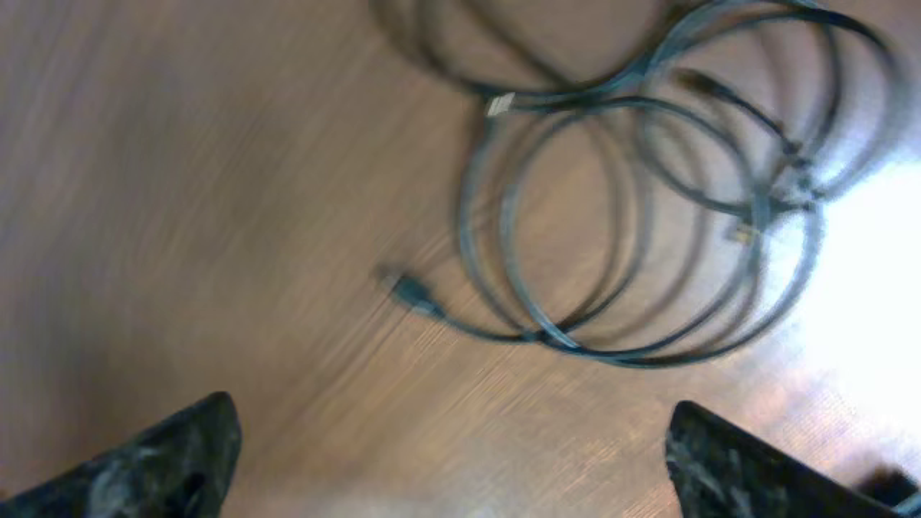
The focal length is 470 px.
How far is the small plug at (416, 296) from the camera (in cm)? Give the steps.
Actual size ≈ 5.9 cm
Endpoints: (378, 272), (445, 314)
Size in the image = √((445 − 378)² + (314 − 272)²) = 79 px
Depth = focal length × actual size / size in the image = 470 × 5.9 / 79 = 35.1 cm
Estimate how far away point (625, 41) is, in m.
0.288
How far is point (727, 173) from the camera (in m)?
0.293
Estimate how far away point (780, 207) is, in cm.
29.2
